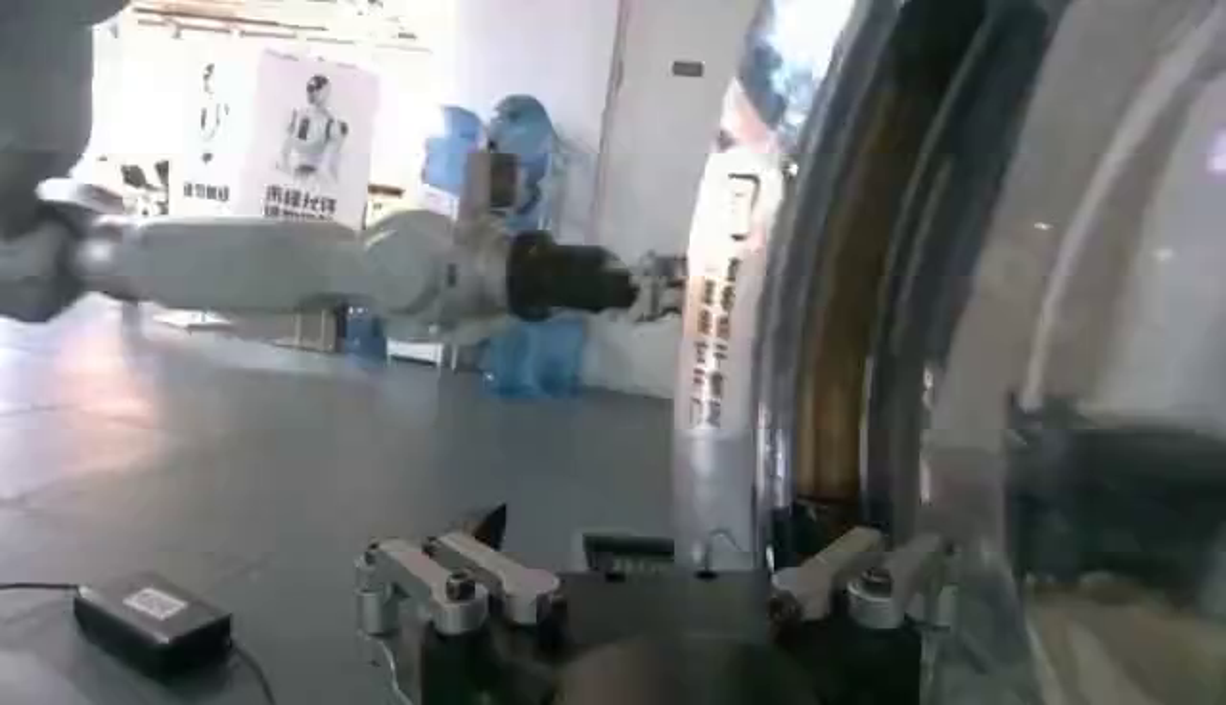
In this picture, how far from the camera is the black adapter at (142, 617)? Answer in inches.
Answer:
27.0
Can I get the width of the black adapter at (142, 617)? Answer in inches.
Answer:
3.8
